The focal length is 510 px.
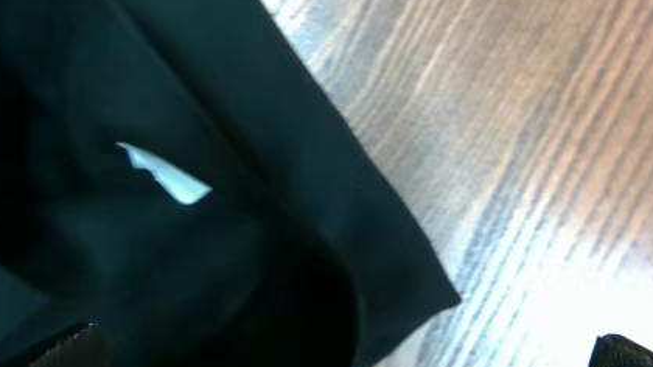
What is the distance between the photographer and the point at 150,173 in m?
0.21

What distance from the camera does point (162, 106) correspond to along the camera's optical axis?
0.651 ft

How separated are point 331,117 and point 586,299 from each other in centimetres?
14.9

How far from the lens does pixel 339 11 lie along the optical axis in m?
0.21

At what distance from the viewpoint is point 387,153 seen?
222 millimetres

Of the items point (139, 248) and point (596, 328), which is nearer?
point (139, 248)

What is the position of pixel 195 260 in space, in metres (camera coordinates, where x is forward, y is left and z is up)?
(0.219, 0.056, -0.033)

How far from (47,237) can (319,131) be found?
0.372 feet

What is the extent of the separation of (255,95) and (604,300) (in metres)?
0.19

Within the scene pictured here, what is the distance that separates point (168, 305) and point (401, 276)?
0.10m

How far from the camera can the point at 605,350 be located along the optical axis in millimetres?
88

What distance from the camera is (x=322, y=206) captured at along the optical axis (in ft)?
0.72

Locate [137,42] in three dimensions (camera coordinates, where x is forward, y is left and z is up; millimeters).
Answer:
(188, 69, 52)

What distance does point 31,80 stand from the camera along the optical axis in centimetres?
18.5

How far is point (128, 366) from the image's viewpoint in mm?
224

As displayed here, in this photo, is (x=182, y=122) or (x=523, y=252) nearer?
(x=182, y=122)

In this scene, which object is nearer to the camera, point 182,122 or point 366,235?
point 182,122

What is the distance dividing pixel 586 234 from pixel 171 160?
189 mm

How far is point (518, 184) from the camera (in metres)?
0.23

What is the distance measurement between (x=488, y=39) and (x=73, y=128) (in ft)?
0.57

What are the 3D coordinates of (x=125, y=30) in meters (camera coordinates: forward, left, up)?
(0.186, 0.073, 0.056)
